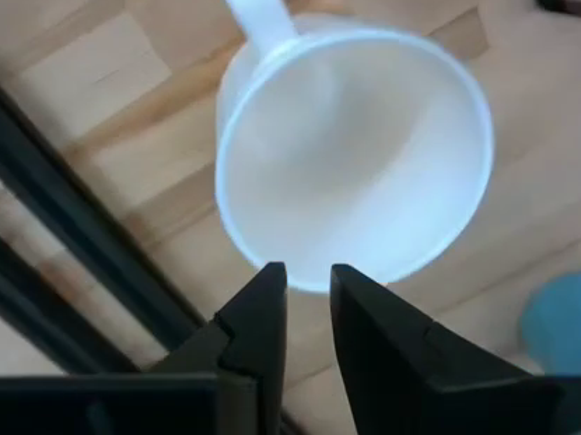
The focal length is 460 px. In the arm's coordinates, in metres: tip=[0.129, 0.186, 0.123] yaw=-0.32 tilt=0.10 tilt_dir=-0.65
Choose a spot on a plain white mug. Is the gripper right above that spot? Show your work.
Plain white mug: pixel (356, 141)
Where the gripper would land: (268, 152)
Gap right in the picture ~ 0.041 m
Gap up in the picture ~ 0.005 m
Picture right, in the arm's axes = (cos(yaw), sin(yaw)) = (cos(-0.32), sin(-0.32)) = (0.949, -0.315)
Picture up, in the arm's axes = (-sin(yaw), cos(yaw)) = (0.315, 0.949)
Move = gap right * picture right + gap up * picture up = 0.041 * (0.949, -0.315) + 0.005 * (0.315, 0.949) = (0.040, -0.008) m
Target = tip + move = (0.129, 0.186) + (0.040, -0.008) = (0.169, 0.178) m
Length of the move = sqrt(0.040**2 + (-0.008)**2) = 0.041 m
Lined up (within 0.02 m)? 0.041 >= 0.02, so no
